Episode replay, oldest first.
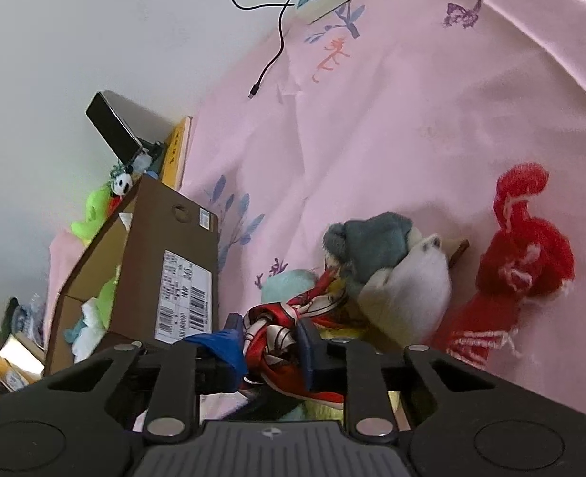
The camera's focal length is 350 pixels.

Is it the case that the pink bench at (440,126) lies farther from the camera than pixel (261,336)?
Yep
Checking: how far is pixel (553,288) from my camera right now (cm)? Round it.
14 cm
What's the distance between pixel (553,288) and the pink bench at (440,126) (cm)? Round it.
15 cm
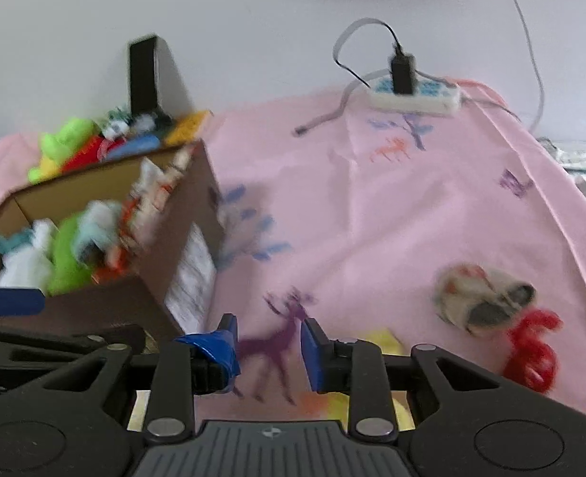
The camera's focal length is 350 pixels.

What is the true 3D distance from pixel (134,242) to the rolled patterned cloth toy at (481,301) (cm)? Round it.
28 cm
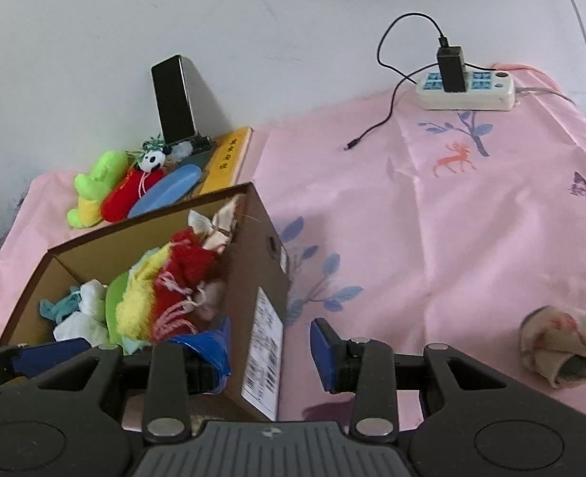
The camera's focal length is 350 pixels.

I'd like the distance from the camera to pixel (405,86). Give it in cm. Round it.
59 cm
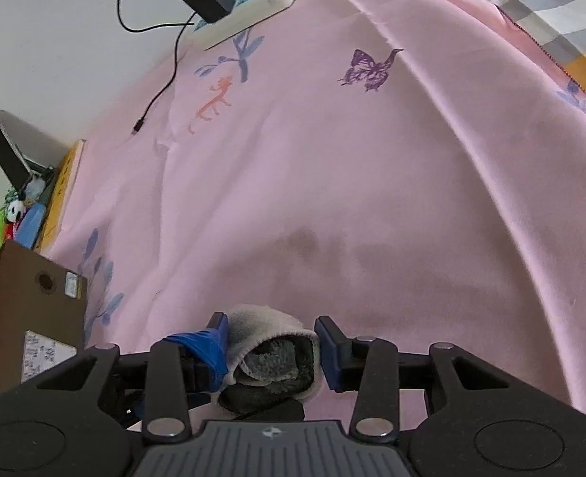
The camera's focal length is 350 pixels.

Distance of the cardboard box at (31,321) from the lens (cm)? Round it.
27 cm
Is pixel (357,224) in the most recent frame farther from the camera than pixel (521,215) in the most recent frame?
Yep
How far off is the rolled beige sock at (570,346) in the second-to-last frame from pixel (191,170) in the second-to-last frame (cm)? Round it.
57 cm
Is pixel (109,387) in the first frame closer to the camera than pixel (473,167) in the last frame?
Yep
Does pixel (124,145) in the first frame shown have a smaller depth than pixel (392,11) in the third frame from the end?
Nope
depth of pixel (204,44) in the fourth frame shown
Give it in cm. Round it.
44 cm
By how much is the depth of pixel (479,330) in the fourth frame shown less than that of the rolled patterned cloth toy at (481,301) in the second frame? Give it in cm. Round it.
9 cm
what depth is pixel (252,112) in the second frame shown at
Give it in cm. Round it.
67 cm
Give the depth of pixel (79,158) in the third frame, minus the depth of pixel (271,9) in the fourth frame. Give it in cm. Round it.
37 cm
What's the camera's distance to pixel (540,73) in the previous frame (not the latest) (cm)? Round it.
49 cm
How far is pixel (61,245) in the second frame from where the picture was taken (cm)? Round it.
34 cm
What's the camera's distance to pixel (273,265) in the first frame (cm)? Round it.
32 cm
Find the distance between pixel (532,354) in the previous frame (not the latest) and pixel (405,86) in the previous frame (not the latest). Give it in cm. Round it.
53 cm
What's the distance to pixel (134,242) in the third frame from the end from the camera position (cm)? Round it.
28 cm
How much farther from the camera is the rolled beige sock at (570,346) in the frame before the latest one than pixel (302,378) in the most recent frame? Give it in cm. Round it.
5 cm
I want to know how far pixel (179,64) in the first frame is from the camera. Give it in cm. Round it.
62 cm
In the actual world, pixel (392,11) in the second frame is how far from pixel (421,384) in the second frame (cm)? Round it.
69 cm
